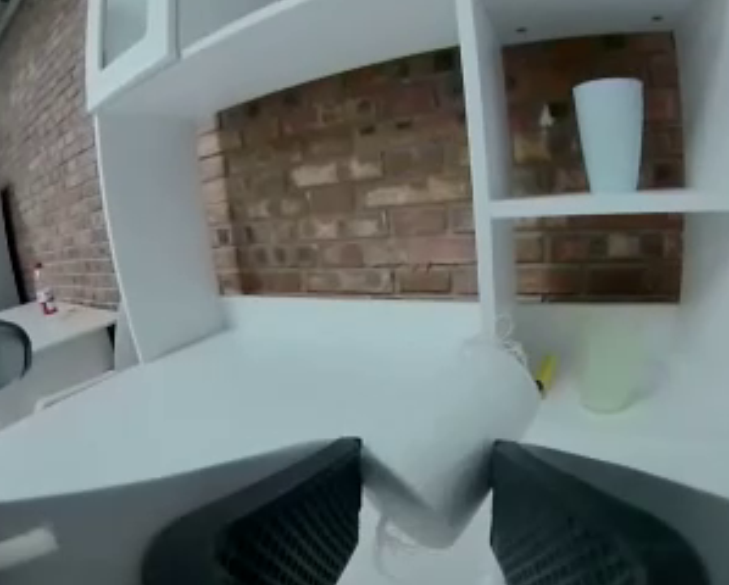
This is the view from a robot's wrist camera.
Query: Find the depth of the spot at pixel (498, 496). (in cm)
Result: Somewhere near 9.4cm.
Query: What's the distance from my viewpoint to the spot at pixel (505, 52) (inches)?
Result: Around 20.9in.
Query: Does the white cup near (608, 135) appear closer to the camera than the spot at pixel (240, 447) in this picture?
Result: Yes.
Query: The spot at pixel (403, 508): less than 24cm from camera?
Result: Yes.
